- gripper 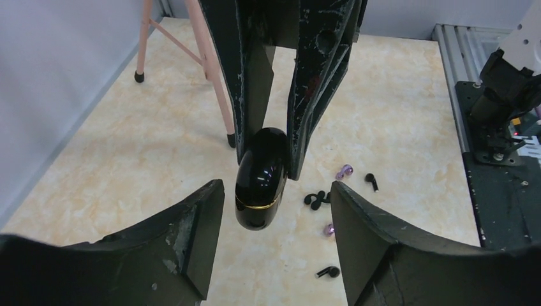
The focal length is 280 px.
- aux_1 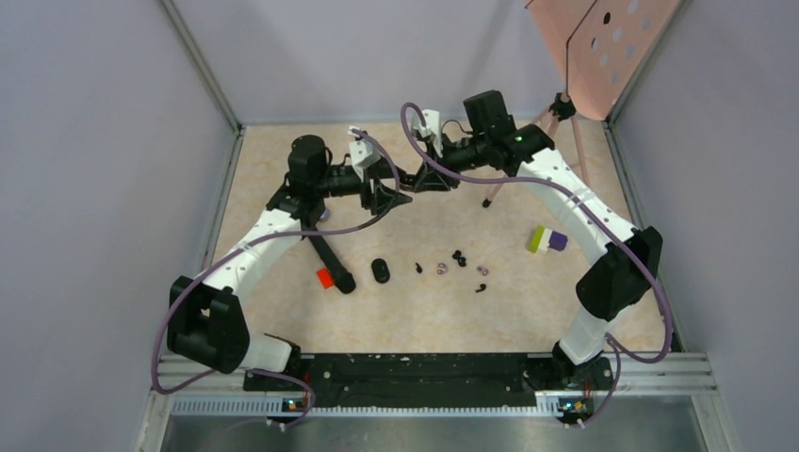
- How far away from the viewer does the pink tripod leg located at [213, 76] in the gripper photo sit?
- Somewhere near 43.0 cm.
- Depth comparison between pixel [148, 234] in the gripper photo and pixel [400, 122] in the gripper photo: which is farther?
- Pixel [400, 122] in the gripper photo is further away.
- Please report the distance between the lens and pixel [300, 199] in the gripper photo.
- Approximately 43.3 cm.
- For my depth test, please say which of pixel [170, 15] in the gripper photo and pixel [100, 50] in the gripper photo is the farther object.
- pixel [170, 15] in the gripper photo
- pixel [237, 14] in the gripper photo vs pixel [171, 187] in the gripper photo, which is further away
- It would be pixel [171, 187] in the gripper photo.
